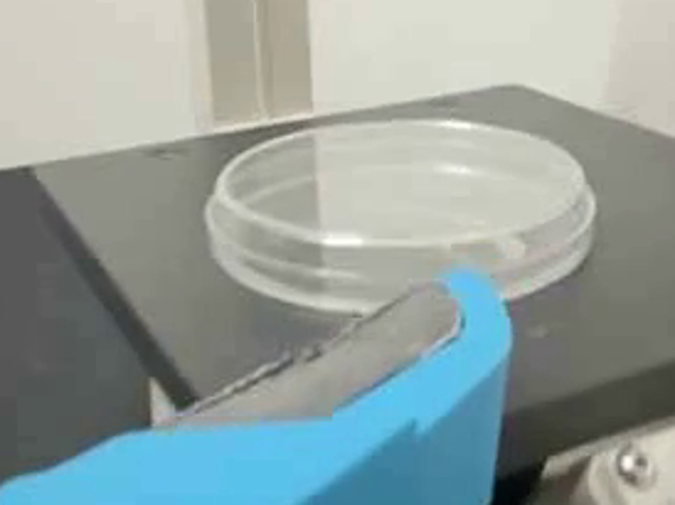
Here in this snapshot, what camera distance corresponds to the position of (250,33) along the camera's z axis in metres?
0.365

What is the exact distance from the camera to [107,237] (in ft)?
0.858

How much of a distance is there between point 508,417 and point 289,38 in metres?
0.220

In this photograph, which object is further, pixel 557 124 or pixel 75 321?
pixel 75 321

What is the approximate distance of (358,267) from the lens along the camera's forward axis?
224mm

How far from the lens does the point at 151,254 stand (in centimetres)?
25.1

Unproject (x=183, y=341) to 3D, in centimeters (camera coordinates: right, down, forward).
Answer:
(-3.0, 1.7, 21.2)

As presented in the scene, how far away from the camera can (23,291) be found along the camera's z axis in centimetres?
64.4

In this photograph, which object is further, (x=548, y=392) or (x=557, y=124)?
(x=557, y=124)

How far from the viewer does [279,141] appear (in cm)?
29.1

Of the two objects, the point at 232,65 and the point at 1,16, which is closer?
the point at 232,65

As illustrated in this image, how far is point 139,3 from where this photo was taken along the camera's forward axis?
0.845m

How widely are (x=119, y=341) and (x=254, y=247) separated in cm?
36.6

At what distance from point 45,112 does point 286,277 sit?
0.681m

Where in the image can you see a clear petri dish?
(400, 205)

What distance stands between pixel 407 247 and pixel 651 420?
2.27 inches

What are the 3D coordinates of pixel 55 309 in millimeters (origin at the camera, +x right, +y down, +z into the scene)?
(-162, 32, 622)

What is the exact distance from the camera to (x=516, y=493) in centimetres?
26.1
